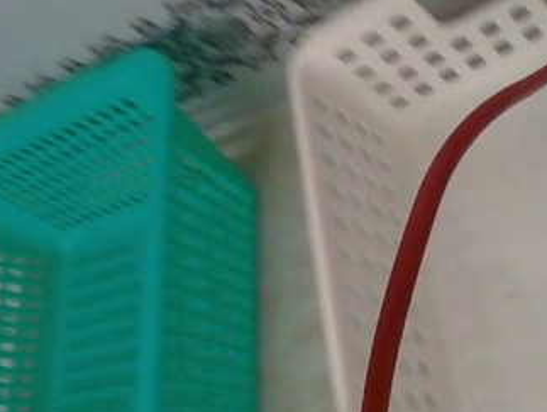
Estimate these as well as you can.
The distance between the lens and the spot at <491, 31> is 296 millimeters.
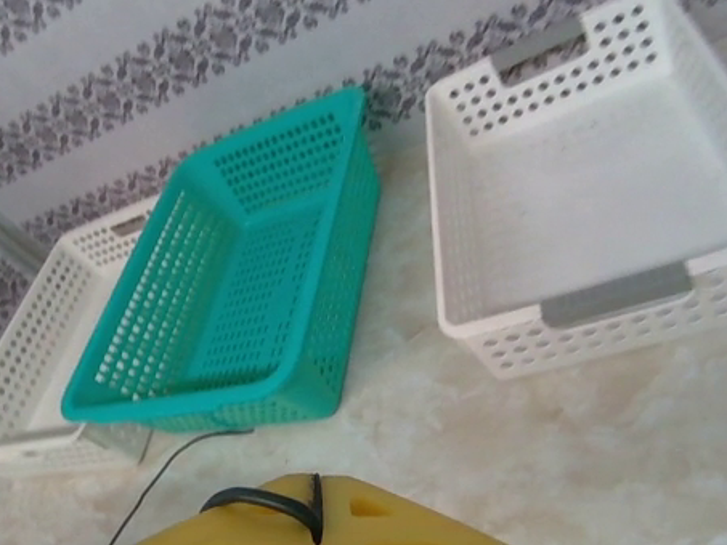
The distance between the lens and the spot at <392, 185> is 677 millimeters.
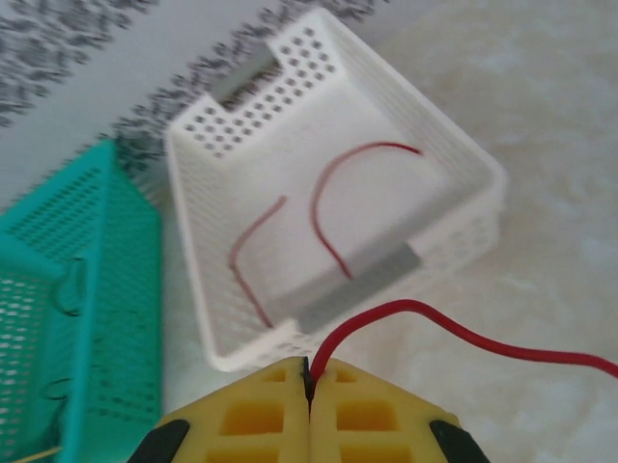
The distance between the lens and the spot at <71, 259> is 529 millimeters.
